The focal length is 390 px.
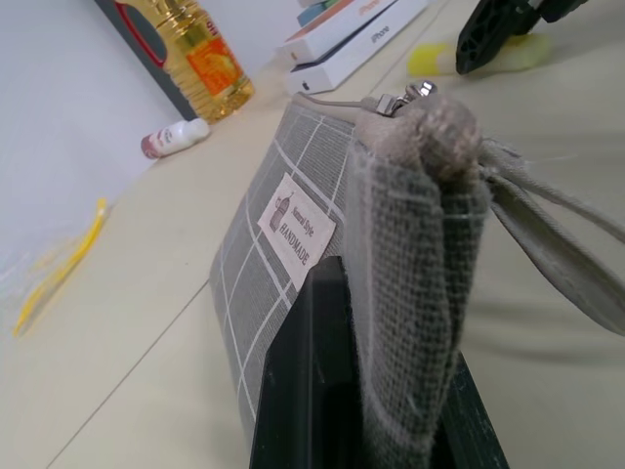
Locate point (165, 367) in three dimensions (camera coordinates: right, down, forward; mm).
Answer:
(-80, 73, 211)

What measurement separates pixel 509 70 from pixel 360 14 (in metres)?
0.236

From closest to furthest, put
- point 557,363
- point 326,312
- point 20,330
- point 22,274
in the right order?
point 326,312 < point 557,363 < point 20,330 < point 22,274

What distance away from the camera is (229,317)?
0.526ft

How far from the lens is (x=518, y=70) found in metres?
0.252

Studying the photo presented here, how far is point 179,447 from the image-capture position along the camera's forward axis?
162 millimetres

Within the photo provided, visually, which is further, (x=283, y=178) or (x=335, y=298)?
(x=283, y=178)

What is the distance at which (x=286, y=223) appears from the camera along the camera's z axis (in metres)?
0.140

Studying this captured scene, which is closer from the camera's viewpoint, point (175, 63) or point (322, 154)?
point (322, 154)

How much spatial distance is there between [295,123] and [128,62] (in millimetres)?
580

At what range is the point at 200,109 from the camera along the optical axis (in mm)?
579

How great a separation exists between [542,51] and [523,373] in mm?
223

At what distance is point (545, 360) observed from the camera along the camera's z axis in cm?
11.3

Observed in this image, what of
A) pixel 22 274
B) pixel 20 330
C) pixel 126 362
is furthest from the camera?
pixel 22 274

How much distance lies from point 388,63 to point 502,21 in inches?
6.55

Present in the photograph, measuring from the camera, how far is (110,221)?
1.585 ft

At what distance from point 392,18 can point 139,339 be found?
0.424 meters

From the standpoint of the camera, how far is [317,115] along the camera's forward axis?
15.1 centimetres

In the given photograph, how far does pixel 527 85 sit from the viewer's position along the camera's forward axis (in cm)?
23.3

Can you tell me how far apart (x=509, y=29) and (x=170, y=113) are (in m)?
0.572

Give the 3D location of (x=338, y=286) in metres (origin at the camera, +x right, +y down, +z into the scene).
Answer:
(0.005, 0.009, 0.070)

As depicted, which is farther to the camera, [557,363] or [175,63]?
[175,63]

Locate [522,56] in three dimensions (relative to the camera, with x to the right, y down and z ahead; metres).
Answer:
(0.136, -0.116, 0.247)
